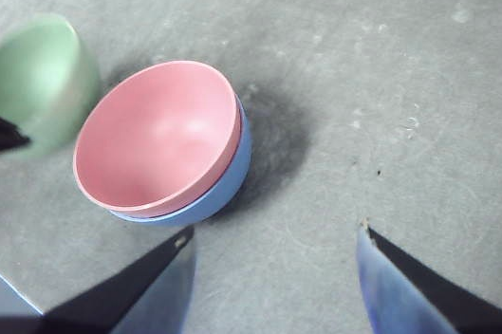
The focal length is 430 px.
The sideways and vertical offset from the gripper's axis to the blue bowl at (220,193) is 2 in left and 3 in down.
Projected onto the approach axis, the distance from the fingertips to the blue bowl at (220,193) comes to 8 in.
